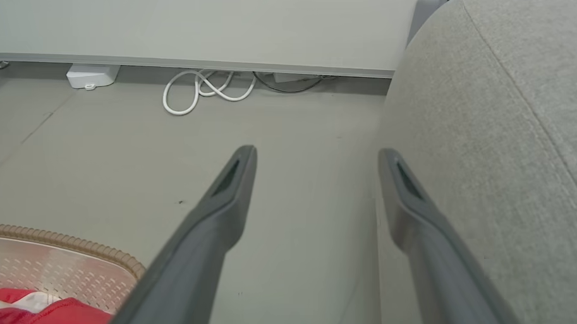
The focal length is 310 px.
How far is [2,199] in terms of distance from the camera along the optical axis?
1.752 ft

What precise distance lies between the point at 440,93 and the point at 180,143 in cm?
50.7

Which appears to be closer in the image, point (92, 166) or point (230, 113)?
point (92, 166)

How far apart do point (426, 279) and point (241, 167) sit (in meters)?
0.058

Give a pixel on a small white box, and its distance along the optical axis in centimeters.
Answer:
[90, 76], 72.1 centimeters

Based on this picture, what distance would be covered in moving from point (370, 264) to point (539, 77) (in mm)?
346

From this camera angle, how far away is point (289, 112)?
2.172 feet

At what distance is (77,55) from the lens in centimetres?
68.5

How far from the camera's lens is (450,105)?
198mm

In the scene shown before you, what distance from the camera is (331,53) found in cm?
61.2

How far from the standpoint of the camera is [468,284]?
0.059 meters

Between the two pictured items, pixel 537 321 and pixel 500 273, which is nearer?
pixel 537 321

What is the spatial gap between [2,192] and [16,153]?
0.311 feet

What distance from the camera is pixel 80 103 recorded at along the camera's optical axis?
0.698 metres

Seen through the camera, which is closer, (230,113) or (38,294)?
(38,294)

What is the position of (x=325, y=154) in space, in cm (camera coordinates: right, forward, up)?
(7.0, 58.2, 1.4)

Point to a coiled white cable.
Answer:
[202,92]

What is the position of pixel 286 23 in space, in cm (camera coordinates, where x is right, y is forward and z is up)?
(-0.5, 57.7, 26.4)

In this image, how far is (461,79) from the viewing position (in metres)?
0.199
